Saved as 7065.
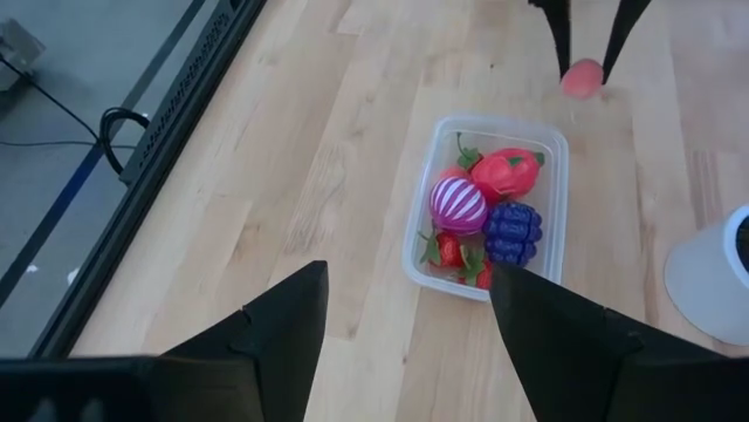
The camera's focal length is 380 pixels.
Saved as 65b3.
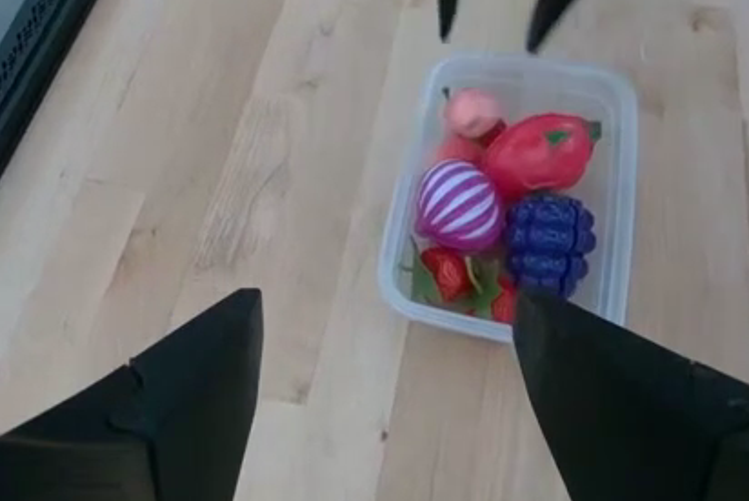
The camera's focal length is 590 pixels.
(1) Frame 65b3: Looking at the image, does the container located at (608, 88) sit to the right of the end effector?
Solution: yes
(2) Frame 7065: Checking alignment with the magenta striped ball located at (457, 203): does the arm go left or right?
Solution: right
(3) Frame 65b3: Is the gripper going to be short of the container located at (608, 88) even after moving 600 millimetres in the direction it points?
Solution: no
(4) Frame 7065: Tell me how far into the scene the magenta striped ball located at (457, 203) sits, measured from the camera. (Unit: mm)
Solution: 323 millimetres
